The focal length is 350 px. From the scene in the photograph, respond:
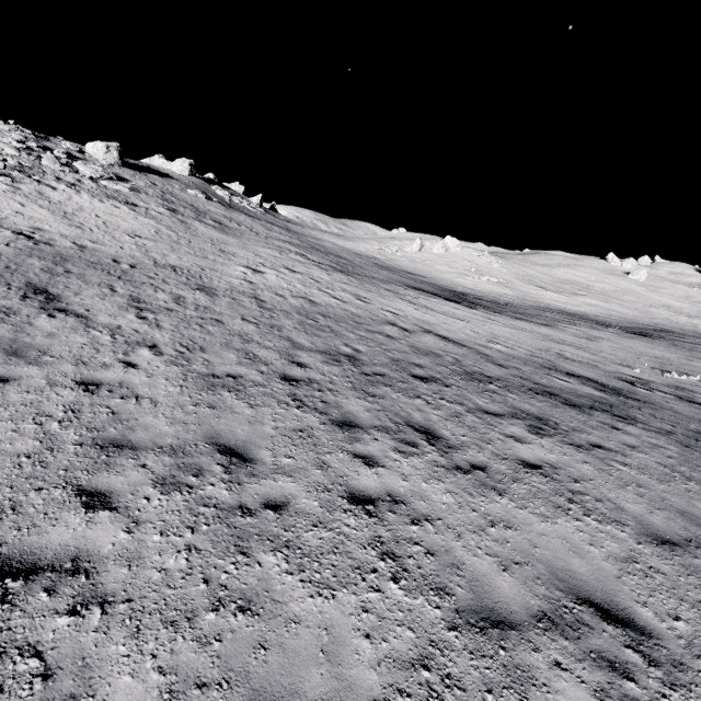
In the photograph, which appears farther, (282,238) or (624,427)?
(282,238)

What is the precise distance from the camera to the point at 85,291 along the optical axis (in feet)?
38.1

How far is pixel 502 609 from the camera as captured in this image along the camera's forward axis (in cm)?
427

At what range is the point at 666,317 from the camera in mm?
52594

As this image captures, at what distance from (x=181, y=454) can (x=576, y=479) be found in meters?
7.68

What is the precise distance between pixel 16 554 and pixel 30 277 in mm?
11608

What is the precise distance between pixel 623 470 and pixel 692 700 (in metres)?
5.09

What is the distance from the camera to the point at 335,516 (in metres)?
5.11

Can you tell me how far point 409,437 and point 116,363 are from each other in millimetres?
6742

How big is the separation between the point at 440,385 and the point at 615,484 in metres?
4.65

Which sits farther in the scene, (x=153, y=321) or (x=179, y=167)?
(x=179, y=167)

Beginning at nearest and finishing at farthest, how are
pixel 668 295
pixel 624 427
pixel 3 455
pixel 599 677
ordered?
1. pixel 599 677
2. pixel 3 455
3. pixel 624 427
4. pixel 668 295

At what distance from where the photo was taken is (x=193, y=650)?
10.8 ft

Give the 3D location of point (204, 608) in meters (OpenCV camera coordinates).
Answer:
(-1.52, 2.68, 3.64)

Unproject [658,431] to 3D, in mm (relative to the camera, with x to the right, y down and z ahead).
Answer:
(9409, 2457, 10695)

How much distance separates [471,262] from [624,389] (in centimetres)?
4754

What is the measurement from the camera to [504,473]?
22.8ft

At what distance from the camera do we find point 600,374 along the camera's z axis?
1584cm

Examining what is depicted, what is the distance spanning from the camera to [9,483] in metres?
4.57

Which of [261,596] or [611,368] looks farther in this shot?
[611,368]

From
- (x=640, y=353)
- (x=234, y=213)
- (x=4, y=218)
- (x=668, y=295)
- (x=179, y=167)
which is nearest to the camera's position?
(x=4, y=218)

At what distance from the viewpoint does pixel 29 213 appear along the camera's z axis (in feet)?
62.5

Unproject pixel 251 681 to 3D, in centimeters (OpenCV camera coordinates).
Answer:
(-89, 299, 316)
